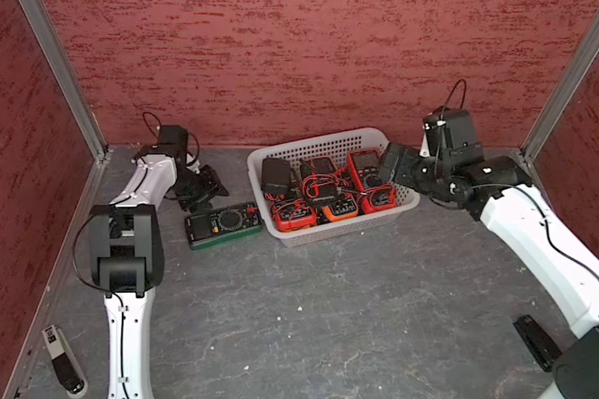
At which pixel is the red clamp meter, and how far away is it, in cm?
(377, 192), 101.7 cm
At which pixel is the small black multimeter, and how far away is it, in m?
(320, 178), 0.969 m
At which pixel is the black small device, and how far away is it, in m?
(274, 175), 1.061 m
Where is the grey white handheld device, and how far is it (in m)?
(73, 381), 0.797 m
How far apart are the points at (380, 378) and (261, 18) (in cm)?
76.8
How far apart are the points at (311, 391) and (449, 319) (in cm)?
32.1
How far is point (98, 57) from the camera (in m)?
1.05
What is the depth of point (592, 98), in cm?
102.7
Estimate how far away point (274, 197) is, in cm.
101.3
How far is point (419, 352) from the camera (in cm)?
89.0
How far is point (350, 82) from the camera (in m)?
1.10
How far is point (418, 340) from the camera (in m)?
0.90
